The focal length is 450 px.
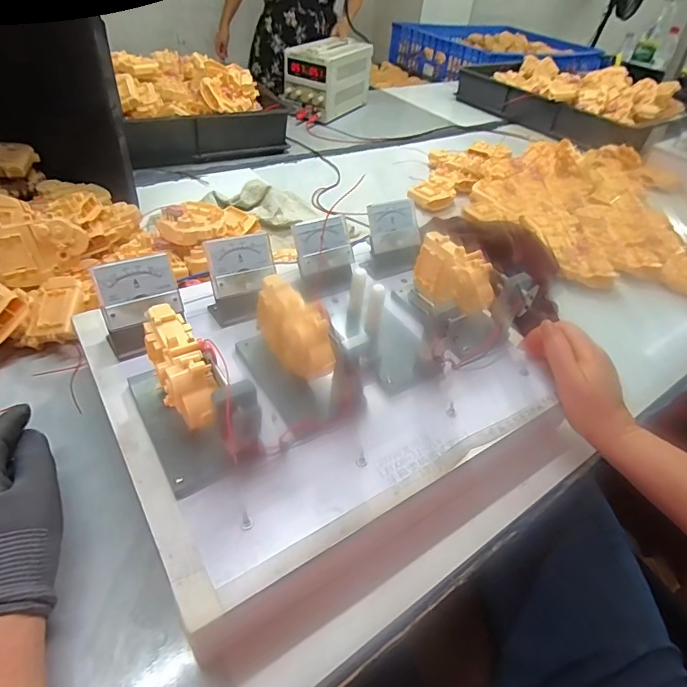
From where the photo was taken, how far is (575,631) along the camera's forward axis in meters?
0.452

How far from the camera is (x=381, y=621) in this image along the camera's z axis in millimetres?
337

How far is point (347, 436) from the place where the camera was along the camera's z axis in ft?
1.191

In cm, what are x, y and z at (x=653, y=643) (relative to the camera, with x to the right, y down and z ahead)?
(29.1, 28.2, 42.1)

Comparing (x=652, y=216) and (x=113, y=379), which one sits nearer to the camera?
(x=113, y=379)

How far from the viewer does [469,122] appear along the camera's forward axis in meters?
1.417

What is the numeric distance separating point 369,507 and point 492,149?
1001 millimetres

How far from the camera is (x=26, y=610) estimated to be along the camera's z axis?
10.55 inches

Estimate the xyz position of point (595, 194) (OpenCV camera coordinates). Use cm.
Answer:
(52.6, -31.1, 93.2)

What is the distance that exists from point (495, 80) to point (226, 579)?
5.065ft

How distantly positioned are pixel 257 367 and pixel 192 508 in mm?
143

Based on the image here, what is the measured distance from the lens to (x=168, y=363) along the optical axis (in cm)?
29.9

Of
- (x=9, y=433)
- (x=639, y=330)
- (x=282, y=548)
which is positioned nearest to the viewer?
(x=282, y=548)

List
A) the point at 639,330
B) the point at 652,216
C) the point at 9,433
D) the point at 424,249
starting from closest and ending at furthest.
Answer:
the point at 9,433 → the point at 424,249 → the point at 639,330 → the point at 652,216

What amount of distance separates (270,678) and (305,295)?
33.3cm

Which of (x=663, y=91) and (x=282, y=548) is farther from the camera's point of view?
(x=663, y=91)

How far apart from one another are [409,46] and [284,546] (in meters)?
2.414

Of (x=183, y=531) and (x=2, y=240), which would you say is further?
(x=2, y=240)

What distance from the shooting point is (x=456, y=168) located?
0.933 metres

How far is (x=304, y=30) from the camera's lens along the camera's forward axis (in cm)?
190.2

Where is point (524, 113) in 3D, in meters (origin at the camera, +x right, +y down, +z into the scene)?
(0.536, -0.683, 1.326)

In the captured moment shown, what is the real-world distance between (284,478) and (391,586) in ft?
0.410

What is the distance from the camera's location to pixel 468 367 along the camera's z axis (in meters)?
0.439
